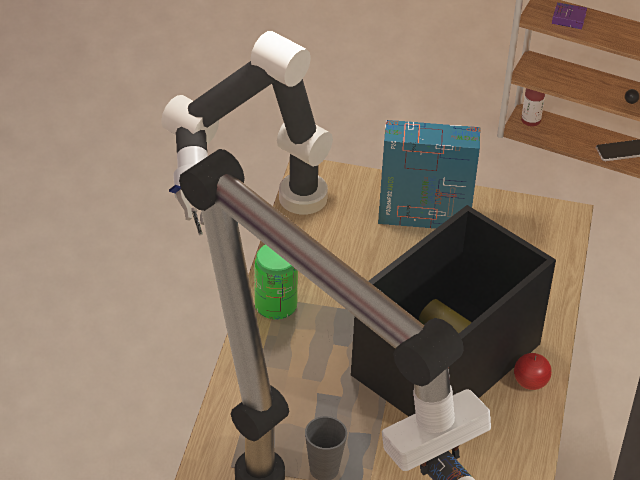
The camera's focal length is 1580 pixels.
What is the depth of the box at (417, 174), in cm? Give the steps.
Real size ≈ 17.8 cm
Edge pixels: (382, 171), (475, 179)
Size in pixels = √((475 − 382)² + (179 − 171)²) = 93 px
Depth = focal length × real size / size in pixels = 1580 × 17.8 / 93 = 302.4 cm
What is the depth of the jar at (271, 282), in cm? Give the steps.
Real size ≈ 7.6 cm
Edge pixels: (255, 282), (297, 282)
Size in pixels = 297 − 255 = 42 px
Depth = focal length × real size / size in pixels = 1580 × 7.6 / 42 = 285.9 cm
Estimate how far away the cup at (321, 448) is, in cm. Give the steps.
Real size ≈ 5.9 cm
Edge pixels: (307, 448), (343, 448)
Size in pixels = 343 − 307 = 36 px
Depth = focal length × real size / size in pixels = 1580 × 5.9 / 36 = 258.9 cm
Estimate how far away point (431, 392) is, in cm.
212.1
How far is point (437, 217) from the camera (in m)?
3.094
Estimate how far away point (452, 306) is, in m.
2.959
